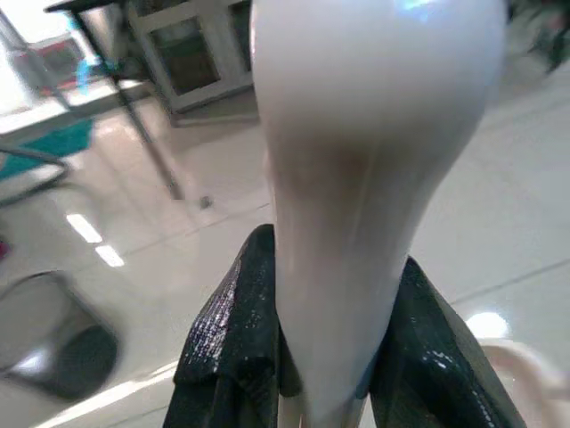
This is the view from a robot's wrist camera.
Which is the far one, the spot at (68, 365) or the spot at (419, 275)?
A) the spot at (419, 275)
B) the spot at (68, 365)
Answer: B) the spot at (68, 365)
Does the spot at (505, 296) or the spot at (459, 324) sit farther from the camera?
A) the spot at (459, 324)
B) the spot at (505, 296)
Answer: B) the spot at (505, 296)
